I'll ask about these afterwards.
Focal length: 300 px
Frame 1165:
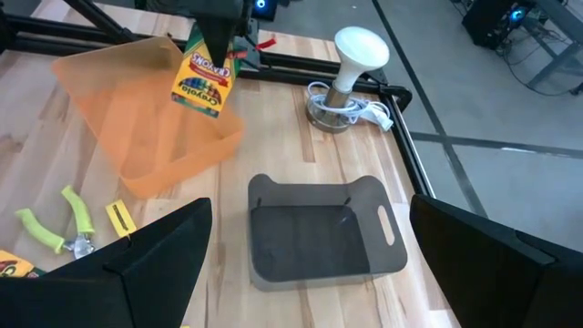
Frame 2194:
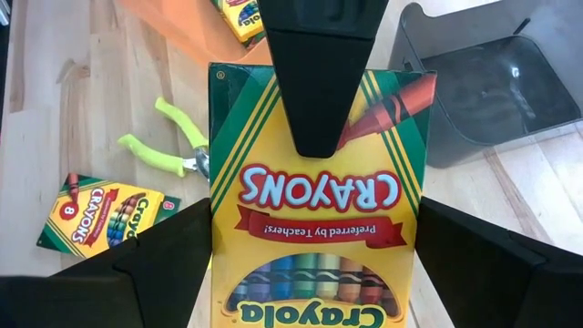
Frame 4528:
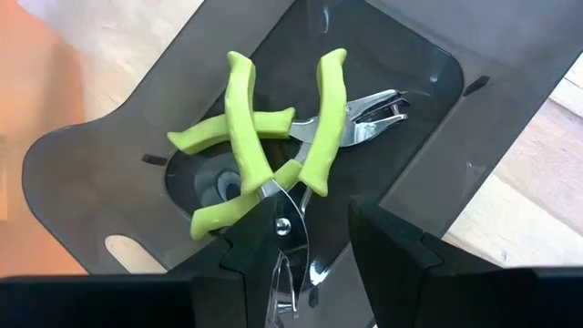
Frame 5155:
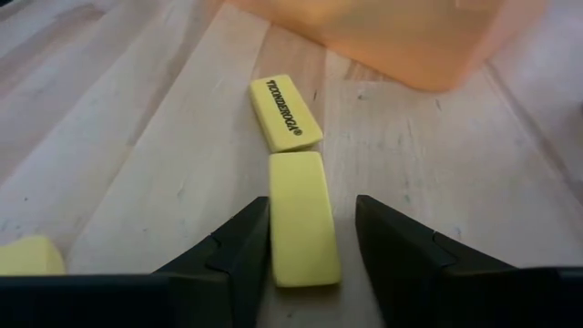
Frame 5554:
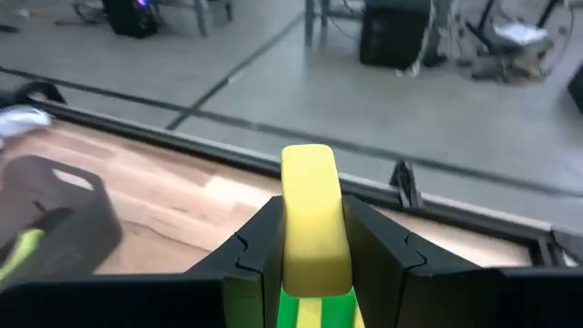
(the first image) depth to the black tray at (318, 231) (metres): 0.5
